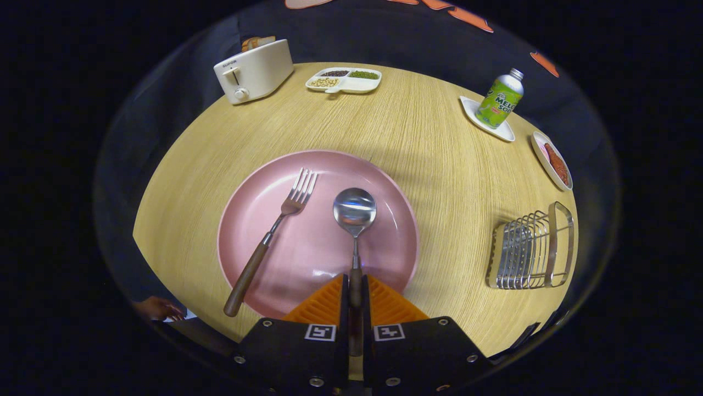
(1) Who is nearer to the camera, the spoon at column 355, row 219 or the spot at pixel column 413, row 101?
Solution: The spoon at column 355, row 219.
(2) Is it more than 3.2 inches from the camera to the spot at pixel column 346, row 289? Reply YES or NO.
Solution: YES.
(3) What depth would a depth sensor at the camera report for the spot at pixel column 414, row 154? I need it in inches. Roughly is fine.
Solution: 9 inches.
(4) how far is it the spot at pixel column 308, row 89 to the spoon at column 355, row 219
I need it in inches. Roughly is fine.
Solution: 14 inches.
(5) Depth estimate for the spot at pixel column 245, row 89, please. I need it in inches. Roughly is fine.
Solution: 10 inches.
(6) Quick one: the spot at pixel column 469, row 119 or the spot at pixel column 503, row 188, which is farther out from the camera?
Solution: The spot at pixel column 469, row 119.
